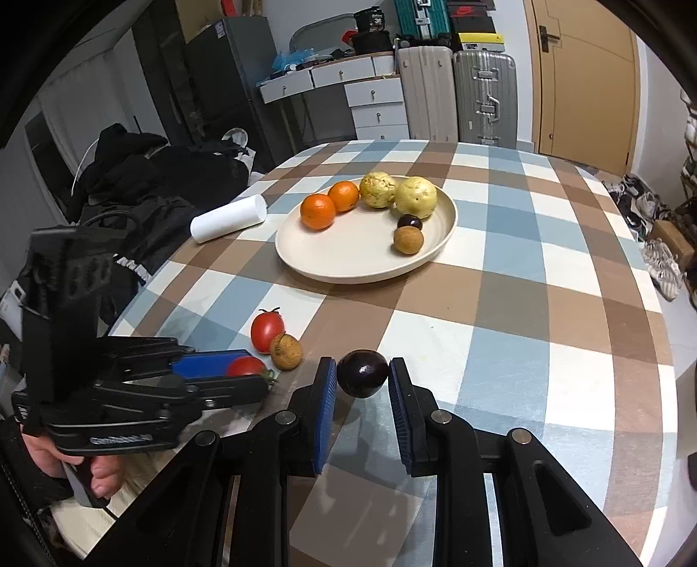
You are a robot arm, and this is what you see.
Along the camera's viewing axis, point (556, 130) is 1.320 m out.
The camera is separated from point (363, 106) by 1.386 m.
The real-world distance between point (389, 163) and point (556, 130) is approximately 2.012 m.
Relative to the camera, point (341, 514) sits at a depth of 0.129 m.
Point (341, 514) lies at a distance from point (351, 463) of about 0.037 m.
Of point (389, 163) and point (566, 417), nearest the camera position is point (566, 417).
